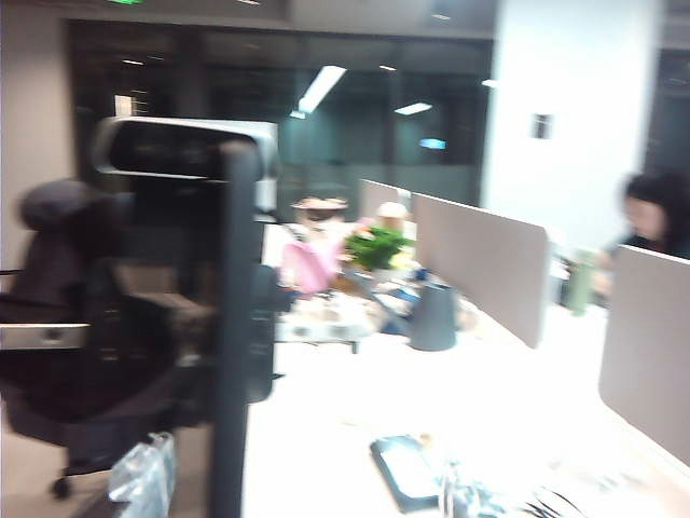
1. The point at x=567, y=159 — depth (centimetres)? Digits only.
359.0
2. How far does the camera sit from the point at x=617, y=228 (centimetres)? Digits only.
350.0
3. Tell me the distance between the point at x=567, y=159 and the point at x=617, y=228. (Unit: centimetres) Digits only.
60.3
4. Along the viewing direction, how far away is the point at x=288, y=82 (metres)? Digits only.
5.197
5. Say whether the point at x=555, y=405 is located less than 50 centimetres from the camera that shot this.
Nope.
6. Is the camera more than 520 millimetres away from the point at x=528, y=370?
Yep.
